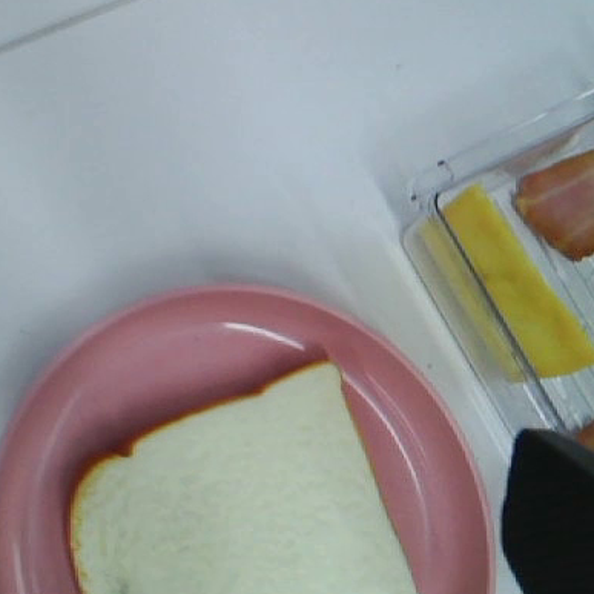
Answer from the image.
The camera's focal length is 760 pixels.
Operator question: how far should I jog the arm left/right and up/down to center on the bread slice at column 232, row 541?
right: 0.6in, down: 5.2in
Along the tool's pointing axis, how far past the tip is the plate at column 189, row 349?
8.2in
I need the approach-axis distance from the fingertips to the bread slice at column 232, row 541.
5.9in
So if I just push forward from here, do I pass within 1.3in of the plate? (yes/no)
no
